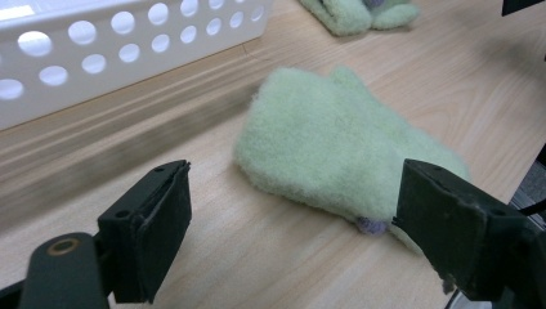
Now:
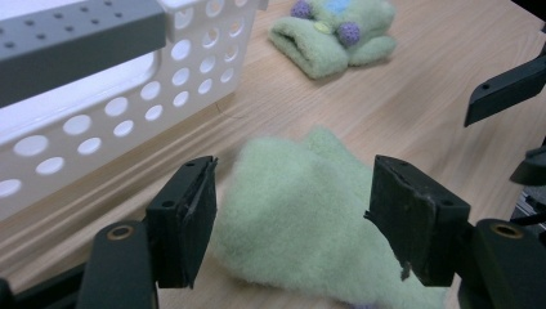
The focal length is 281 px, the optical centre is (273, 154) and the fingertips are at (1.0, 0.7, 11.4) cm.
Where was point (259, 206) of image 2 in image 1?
[284, 119]
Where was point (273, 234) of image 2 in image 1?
[296, 145]
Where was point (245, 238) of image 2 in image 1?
[269, 145]
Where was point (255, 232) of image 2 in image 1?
[279, 140]
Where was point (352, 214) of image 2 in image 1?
[371, 137]
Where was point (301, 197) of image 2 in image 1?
[323, 119]
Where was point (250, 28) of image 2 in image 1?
out of view
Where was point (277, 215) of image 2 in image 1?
[300, 130]
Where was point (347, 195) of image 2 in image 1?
[366, 122]
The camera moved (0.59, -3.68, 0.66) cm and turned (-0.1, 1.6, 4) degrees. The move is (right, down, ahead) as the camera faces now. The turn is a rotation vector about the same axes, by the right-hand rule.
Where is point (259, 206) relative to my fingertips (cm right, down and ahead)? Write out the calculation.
Match in image 1: (284, 119)
Lens distortion: small
With the camera's turn undone = (284, 119) rotated by (0.1, -1.6, -4) degrees = (274, 118)
Parallax in y = 118 - 206 = -88 px
Pixels from centre = 118 - 154 = -36 px
Depth = (focal length * move down - pixels from centre * move ahead) / parallax = (281 * (-3.68) - (-36) * 0.66) / (-88) = (-1034.08 - (-23.76)) / (-88) = -1010.32 / (-88) = 11.5 cm
Right of the camera = (x - centre x) * depth / focal length = (259 - 273) * 11.5 / 281 = -0.6 cm
Down from the camera = (y - centre y) * depth / focal length = (206 - 154) * 11.5 / 281 = 2.1 cm
From the fingertips = (right, down, depth) - fingertips = (-0.6, 2.1, 11.5) - (1.0, 0.7, 11.4) = (-1.6, 1.4, 0.1) cm
Between the fingers? maybe
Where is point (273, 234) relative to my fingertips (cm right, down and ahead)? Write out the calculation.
Match in image 1: (296, 145)
Lens distortion: small
With the camera's turn undone = (296, 145) rotated by (0.1, -1.6, -4) degrees = (287, 143)
Parallax in y = 143 - 234 = -91 px
Pixels from centre = 143 - 154 = -11 px
Depth = (focal length * move down - pixels from centre * move ahead) / parallax = (281 * (-3.68) - (-11) * 0.66) / (-91) = (-1034.08 - (-7.26)) / (-91) = -1026.82 / (-91) = 11.3 cm
Right of the camera = (x - centre x) * depth / focal length = (273 - 273) * 11.3 / 281 = 0.0 cm
Down from the camera = (y - centre y) * depth / focal length = (234 - 154) * 11.3 / 281 = 3.2 cm
From the fingertips = (right, down, depth) - fingertips = (0.0, 3.2, 11.3) - (1.0, 0.7, 11.4) = (-1.0, 2.5, -0.1) cm
Between the fingers? no
